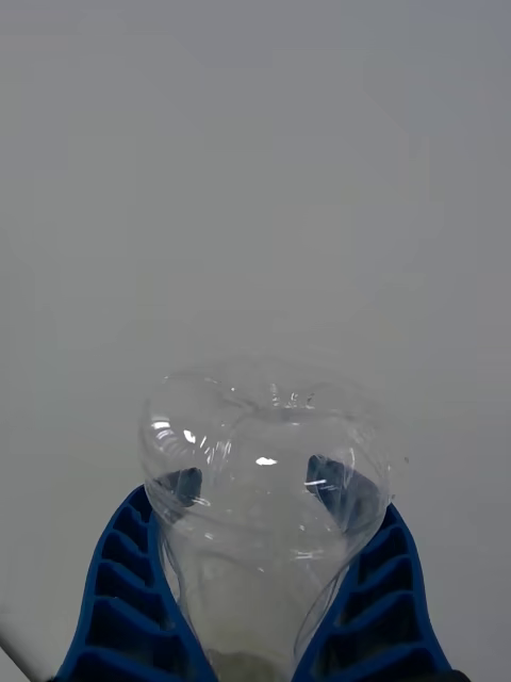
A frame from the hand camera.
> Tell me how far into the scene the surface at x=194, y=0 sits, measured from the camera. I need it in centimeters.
26.3
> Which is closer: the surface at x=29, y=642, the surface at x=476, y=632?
surface at x=476, y=632
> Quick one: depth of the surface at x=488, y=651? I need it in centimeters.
26.7
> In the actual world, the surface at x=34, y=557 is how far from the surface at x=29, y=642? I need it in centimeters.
10.1
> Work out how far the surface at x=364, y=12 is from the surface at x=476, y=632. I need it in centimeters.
38.8
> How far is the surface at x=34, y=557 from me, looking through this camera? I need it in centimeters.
39.1
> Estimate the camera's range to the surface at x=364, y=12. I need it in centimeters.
23.9
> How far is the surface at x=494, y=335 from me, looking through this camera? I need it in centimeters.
24.9
